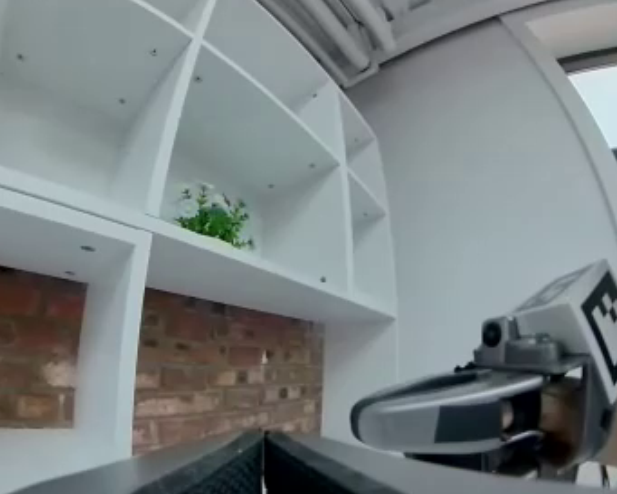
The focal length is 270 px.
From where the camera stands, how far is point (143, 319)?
0.465 meters

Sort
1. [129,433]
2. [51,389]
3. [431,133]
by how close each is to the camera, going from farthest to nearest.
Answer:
[431,133] > [51,389] > [129,433]

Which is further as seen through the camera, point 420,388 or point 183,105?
point 183,105

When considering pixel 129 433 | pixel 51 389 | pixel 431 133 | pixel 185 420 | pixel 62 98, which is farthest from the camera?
pixel 431 133

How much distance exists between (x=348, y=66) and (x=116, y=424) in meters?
1.670

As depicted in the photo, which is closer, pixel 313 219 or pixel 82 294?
pixel 82 294

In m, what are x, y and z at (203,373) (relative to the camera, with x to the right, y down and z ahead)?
(-0.235, 0.287, 0.544)

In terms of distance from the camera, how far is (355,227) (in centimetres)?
91.2

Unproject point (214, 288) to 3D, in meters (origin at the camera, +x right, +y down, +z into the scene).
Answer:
(-0.161, 0.070, 0.446)

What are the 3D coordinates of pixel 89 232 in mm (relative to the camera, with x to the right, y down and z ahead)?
(-181, -19, 187)

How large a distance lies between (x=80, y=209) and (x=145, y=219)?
0.060m

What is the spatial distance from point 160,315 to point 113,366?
1.130 ft

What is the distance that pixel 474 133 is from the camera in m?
1.111

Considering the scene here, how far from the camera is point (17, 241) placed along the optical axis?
0.605 ft

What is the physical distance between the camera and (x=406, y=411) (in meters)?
0.121

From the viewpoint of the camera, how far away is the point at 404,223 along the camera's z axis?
118.9 cm

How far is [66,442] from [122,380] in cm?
21.5

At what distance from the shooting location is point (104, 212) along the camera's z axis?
0.198 metres

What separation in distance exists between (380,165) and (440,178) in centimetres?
36.8

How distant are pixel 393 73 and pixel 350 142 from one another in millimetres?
856

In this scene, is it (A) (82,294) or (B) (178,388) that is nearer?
(A) (82,294)

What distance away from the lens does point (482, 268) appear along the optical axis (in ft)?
3.108

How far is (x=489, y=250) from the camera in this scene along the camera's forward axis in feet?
3.119
